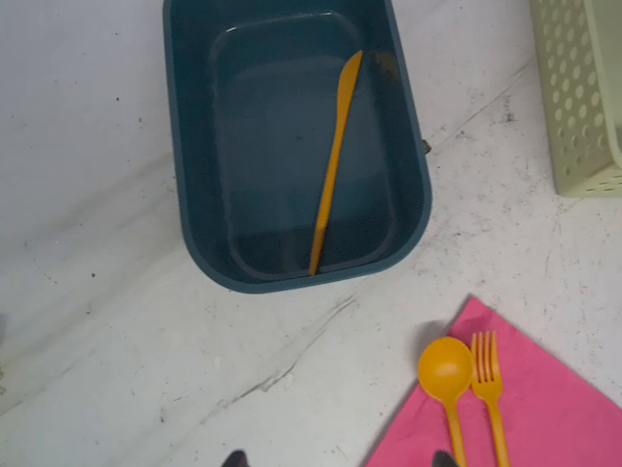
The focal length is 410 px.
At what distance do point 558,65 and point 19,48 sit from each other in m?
0.459

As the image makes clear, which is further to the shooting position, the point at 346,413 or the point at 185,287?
the point at 185,287

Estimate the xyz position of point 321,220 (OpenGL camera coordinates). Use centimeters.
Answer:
(1.0, 0.9, -32.4)

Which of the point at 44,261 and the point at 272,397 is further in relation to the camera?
the point at 44,261

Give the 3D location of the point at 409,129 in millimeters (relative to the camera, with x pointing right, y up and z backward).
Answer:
(69, 67, -281)

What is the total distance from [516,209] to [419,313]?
0.377 feet

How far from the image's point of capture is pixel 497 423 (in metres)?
0.279

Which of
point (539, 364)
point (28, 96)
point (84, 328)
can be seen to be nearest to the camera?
point (539, 364)

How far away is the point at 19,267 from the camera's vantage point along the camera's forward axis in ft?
1.117

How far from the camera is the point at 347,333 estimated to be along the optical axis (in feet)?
1.020

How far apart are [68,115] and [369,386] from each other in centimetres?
32.5

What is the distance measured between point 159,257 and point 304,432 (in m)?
0.168

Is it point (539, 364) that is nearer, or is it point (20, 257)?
point (539, 364)

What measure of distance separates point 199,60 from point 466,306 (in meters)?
0.284

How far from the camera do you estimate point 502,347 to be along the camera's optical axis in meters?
0.297

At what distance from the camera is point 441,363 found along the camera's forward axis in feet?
0.940

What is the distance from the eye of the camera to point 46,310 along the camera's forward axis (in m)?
0.331

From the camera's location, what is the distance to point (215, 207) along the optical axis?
0.325 metres

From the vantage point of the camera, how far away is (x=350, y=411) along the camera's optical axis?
0.298 meters

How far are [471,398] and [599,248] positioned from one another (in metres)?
0.155

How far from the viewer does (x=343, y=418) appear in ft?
0.976

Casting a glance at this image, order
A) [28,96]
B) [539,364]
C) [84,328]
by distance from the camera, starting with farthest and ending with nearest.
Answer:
[28,96] → [84,328] → [539,364]

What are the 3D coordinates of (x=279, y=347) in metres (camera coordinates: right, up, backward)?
(-0.023, -0.081, -0.312)
